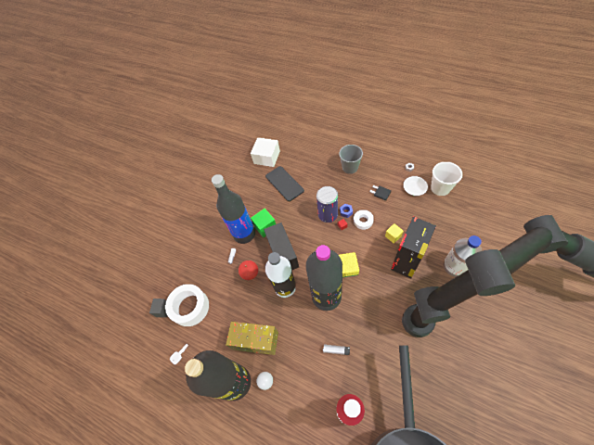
**Question:** Estimate depth: the surface at <411, 273>. Use cm.
**Answer:** 97.5

**Question:** checking depth order, the bottle seen at <325, 278> or the block seen at <263, 222> nearer the camera?
**Answer:** bottle

**Question:** What depth does the camera see the box seen at <281, 244> at? Use cm.
**Answer:** 101.7

**Question:** What is the depth value of the surface at <187, 217>? Use cm.
**Answer:** 119.5

**Question:** Camera-to-surface at <426, 332> range? Use cm.
**Answer:** 89.2

**Question:** Given the surface at <521, 182> and the surface at <229, 392>, return the one closer to the camera.
**Answer:** surface at <229, 392>

